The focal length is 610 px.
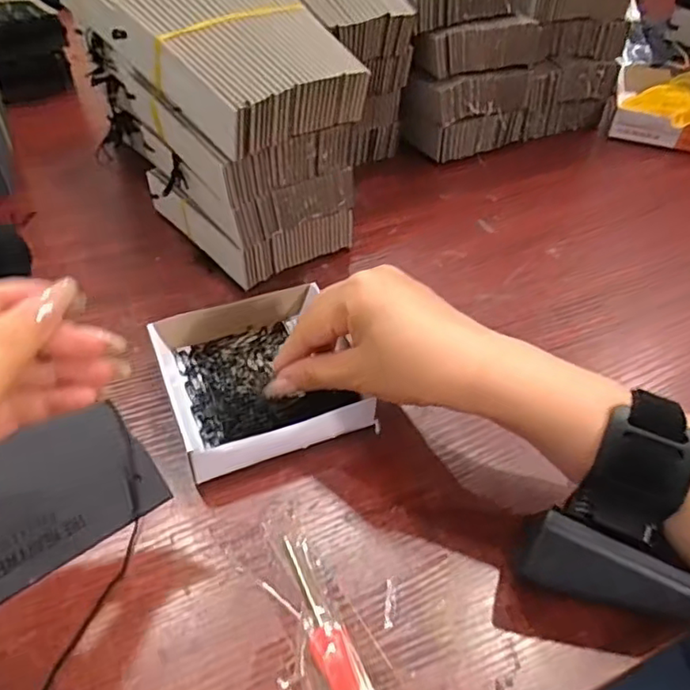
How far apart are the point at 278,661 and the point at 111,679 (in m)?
0.067

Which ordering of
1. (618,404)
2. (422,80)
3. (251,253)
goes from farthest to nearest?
(422,80) → (251,253) → (618,404)

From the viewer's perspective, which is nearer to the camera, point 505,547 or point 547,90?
point 505,547

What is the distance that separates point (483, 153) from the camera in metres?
0.556

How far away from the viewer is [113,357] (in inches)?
9.31

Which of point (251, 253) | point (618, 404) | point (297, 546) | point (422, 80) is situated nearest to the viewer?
point (618, 404)

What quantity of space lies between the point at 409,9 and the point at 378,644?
0.415 m

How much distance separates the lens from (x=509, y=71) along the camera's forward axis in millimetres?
509

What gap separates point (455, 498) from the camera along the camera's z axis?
1.014 ft

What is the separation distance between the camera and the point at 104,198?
1.772 ft

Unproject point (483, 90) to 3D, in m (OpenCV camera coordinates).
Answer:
(0.115, -0.210, 0.502)

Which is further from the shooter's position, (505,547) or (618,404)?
(505,547)

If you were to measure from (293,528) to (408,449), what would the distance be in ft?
0.254

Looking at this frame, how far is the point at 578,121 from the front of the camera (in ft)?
1.930

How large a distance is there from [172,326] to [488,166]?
0.327 meters

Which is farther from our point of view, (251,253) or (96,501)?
(251,253)

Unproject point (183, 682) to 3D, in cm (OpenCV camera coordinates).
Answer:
(-6.6, 13.8, 24.8)

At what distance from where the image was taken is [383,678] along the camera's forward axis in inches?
9.85

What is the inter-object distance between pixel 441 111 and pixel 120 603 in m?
0.423

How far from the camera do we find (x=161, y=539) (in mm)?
291

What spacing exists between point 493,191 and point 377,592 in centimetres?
36.0

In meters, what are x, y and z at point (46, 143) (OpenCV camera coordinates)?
(-0.288, -0.194, 0.586)

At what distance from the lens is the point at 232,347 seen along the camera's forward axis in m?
0.376
